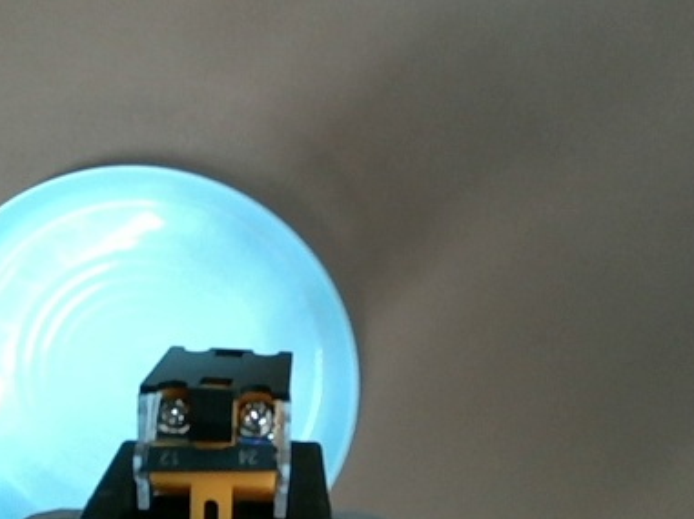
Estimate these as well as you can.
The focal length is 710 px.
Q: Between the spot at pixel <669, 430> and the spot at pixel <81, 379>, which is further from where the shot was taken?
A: the spot at pixel <669, 430>
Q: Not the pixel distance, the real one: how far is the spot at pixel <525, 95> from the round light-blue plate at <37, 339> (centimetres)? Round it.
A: 23 centimeters
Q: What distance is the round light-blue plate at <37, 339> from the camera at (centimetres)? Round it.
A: 29 centimeters
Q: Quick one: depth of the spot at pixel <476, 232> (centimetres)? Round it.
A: 32 centimeters
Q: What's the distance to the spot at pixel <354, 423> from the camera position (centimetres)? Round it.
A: 32 centimeters
